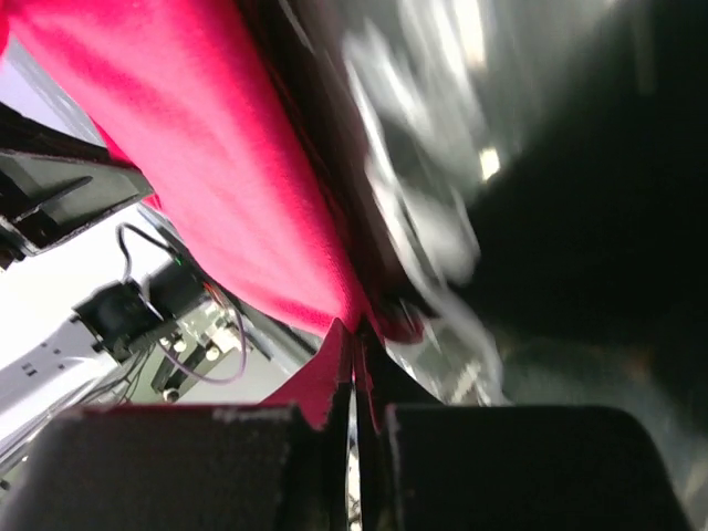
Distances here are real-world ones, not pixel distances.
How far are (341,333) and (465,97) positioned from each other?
0.275 feet

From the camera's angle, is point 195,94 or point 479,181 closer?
point 479,181

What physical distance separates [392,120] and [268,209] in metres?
0.06

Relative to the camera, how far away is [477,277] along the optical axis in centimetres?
8.0

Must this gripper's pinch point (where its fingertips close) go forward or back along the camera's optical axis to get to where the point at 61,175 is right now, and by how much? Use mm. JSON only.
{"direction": "forward", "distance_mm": 94}

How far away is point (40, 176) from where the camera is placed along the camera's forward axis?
0.789 ft

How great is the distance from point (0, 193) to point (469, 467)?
298 mm

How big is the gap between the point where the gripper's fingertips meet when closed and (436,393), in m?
0.04

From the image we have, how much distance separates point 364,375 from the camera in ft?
0.31

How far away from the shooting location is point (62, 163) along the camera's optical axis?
239mm

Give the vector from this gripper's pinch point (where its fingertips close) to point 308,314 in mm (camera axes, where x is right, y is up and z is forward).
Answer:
(-16, 4, 1)

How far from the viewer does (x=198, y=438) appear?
32 millimetres

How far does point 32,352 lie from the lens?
462mm

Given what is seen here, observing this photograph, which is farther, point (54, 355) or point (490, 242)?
point (54, 355)

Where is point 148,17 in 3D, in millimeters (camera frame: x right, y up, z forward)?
(-46, 55, 94)

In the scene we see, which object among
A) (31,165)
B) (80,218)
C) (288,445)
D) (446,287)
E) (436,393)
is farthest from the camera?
(80,218)

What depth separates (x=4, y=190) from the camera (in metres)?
0.24

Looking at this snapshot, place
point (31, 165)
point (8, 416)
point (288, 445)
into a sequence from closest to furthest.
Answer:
point (288, 445), point (31, 165), point (8, 416)

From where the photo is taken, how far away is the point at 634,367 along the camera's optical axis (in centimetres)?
6.5

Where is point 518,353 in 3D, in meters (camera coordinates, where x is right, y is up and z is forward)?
(0.033, -0.017, 0.090)

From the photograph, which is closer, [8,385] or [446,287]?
[446,287]

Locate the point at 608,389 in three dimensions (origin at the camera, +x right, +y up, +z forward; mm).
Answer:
(43, -21, 74)

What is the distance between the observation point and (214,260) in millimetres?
200

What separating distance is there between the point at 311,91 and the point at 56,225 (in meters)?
0.26

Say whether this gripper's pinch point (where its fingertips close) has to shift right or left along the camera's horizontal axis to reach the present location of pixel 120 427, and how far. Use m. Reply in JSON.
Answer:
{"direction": "left", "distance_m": 0.017}

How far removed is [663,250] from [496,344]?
0.05 m

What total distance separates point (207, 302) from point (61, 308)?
418 millimetres
